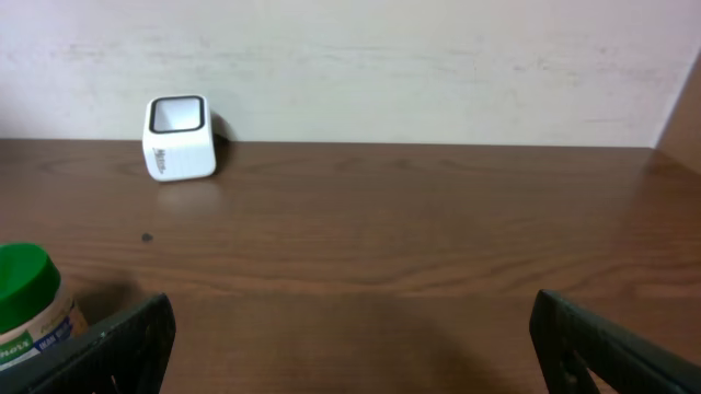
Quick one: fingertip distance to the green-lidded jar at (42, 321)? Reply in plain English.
From the end effector fingertips to the green-lidded jar at (42, 321) it is 21.9 centimetres.
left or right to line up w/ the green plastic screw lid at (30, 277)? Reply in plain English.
To line up with the green plastic screw lid at (30, 277), the gripper must shift left.
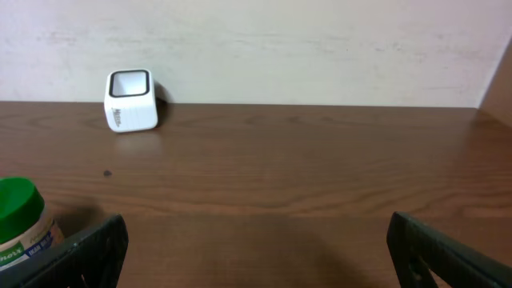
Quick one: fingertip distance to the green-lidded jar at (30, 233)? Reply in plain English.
From the end effector fingertips to the green-lidded jar at (30, 233) it is 21.9 centimetres.
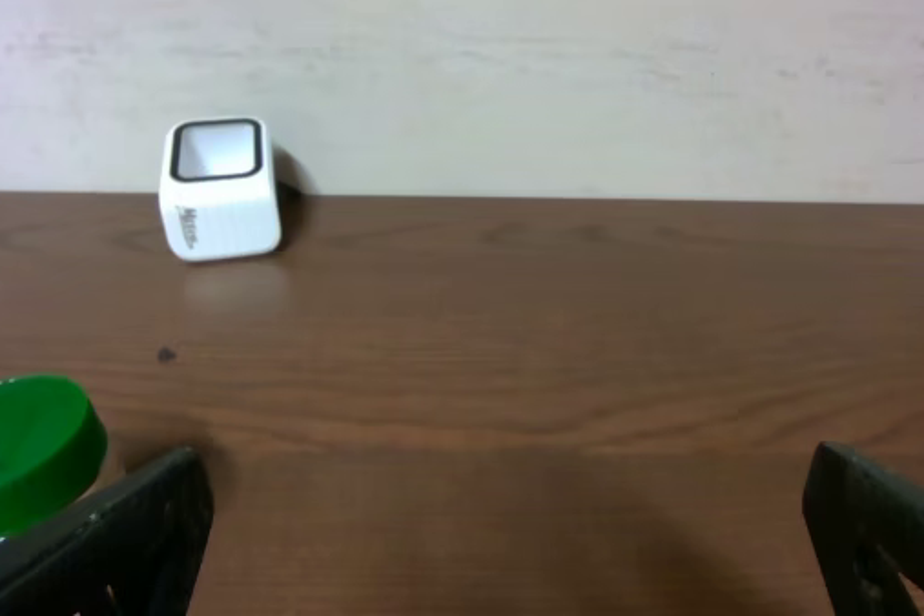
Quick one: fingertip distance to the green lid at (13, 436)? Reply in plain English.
From the end effector fingertips to the green lid at (13, 436) it is 21.0 centimetres.
